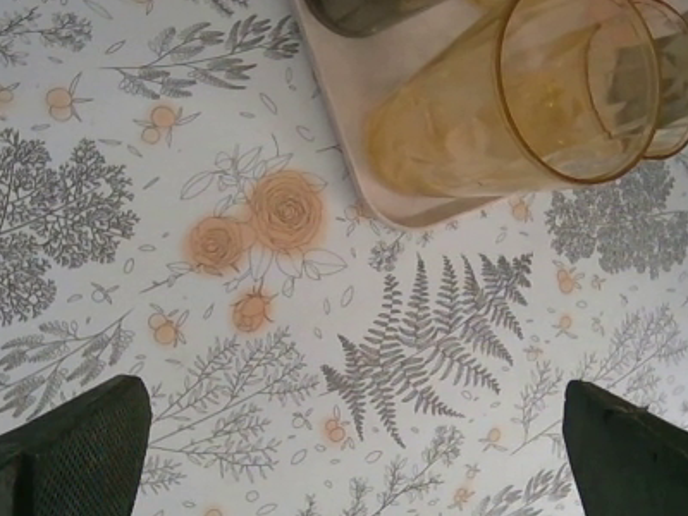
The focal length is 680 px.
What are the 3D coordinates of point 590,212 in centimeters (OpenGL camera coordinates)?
(16.4, 3.0, -44.9)

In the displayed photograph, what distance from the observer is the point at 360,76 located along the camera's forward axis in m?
0.379

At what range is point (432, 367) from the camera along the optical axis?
0.395m

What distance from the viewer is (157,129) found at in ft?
1.110

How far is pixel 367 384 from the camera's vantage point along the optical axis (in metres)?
0.377

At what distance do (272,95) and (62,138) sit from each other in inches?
4.24

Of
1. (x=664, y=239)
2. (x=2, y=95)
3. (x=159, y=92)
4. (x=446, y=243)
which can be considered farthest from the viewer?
(x=664, y=239)

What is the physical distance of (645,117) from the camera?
28.1 cm

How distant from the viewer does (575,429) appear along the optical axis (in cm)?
13.7

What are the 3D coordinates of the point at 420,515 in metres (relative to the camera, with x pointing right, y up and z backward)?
(0.045, -0.152, -0.388)

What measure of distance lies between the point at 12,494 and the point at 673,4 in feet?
1.715

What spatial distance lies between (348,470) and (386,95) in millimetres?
211

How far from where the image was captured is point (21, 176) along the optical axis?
1.024ft

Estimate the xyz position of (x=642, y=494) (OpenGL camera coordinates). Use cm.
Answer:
(4.8, -3.8, -10.4)

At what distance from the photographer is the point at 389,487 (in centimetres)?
38.0

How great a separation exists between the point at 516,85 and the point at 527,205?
0.121 meters

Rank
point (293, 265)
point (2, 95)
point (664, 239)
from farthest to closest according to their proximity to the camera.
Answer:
point (664, 239) > point (293, 265) > point (2, 95)

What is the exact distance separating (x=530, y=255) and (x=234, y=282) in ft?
0.629

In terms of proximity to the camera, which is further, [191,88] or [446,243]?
[446,243]

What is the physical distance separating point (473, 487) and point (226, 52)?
0.287m

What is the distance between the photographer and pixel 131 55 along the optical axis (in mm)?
335

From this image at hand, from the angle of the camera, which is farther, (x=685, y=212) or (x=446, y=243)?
(x=685, y=212)

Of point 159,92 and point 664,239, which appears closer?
point 159,92
